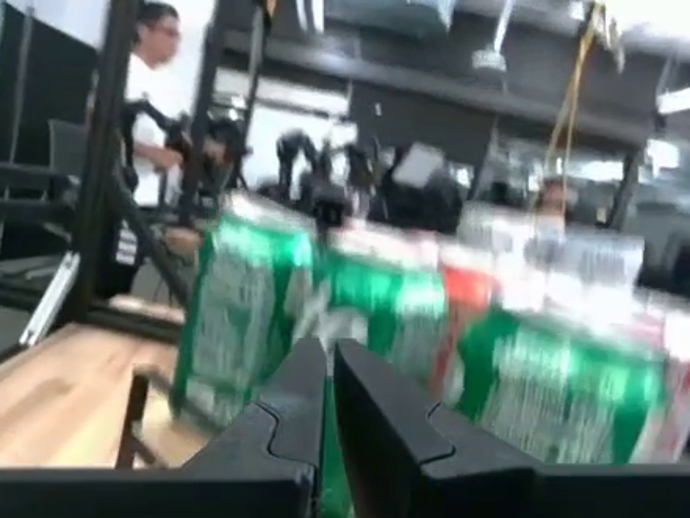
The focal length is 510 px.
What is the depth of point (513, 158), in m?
3.784
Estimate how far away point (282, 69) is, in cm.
378.5
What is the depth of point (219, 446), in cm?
6.4
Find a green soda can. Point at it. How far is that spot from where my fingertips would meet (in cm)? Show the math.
Where the fingertips would meet: at (341, 364), depth ≈ 10.9 cm
Green soda can: at (257, 249), depth ≈ 25.5 cm
Forward = object depth - fingertip depth = 25.5 - 10.9 = 14.6 cm
Right of the fingertips ≈ -2.8 cm
Down from the fingertips ≈ -3.2 cm
Total distance = sqrt(forward^2 + right^2 + down^2) = sqrt(14.6^2 + (-2.8)^2 + (-3.2)^2) = 15.2 cm
